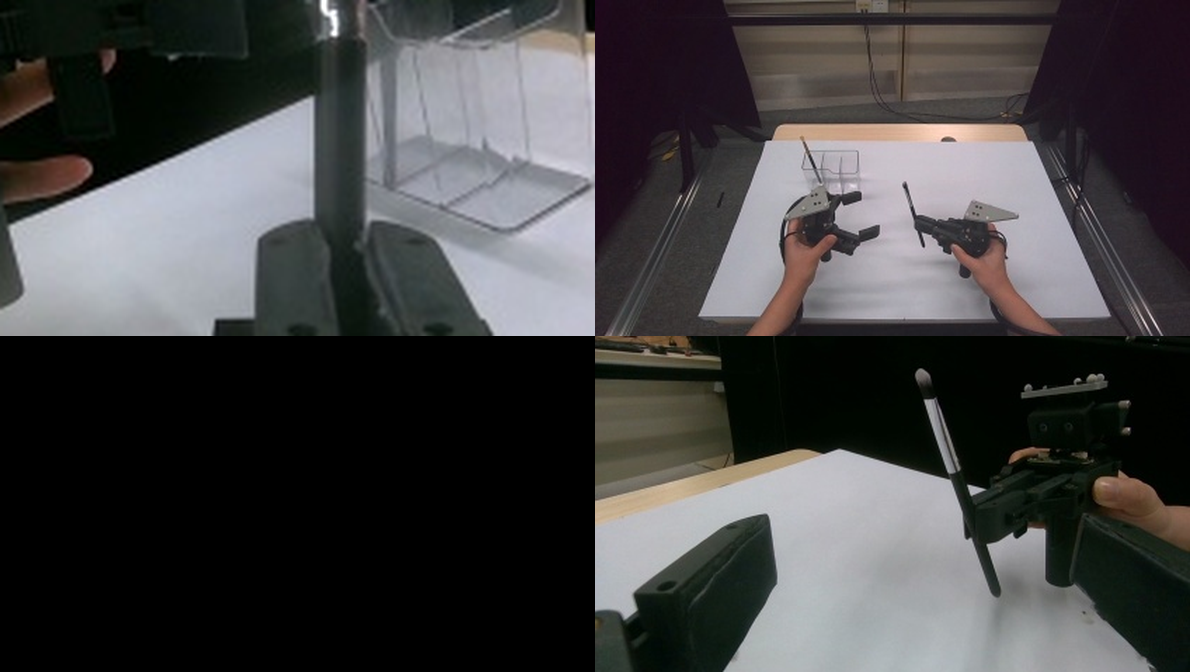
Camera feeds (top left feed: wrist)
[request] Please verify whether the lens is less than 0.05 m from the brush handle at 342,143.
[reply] No.
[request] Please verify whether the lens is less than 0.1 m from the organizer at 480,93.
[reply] No.
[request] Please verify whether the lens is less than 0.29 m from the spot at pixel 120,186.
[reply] No.
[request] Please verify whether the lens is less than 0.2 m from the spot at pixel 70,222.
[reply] No.
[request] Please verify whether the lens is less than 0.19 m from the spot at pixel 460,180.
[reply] No.
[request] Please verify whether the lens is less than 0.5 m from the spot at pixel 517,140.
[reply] Yes.
